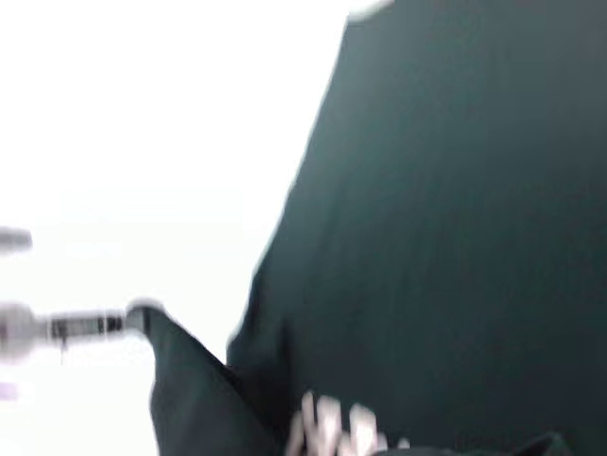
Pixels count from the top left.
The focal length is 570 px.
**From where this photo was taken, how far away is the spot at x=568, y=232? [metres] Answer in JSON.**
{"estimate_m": 0.357}

